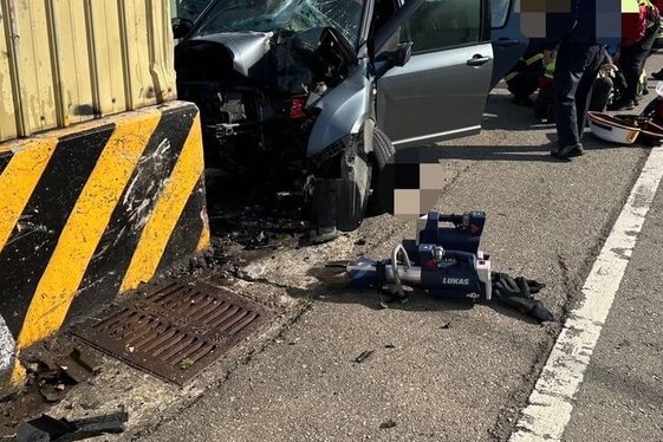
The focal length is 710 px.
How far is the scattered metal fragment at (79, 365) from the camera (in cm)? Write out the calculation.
Endpoints: (72, 348), (96, 376)
Physical size: about 16.9 cm
Size in pixels = sqrt((96 - 72)^2 + (376 - 348)^2) = 37 px
Distance from the camera = focal length * physical size / size in pixels = 710 * 16.9 / 37 = 324.3 cm
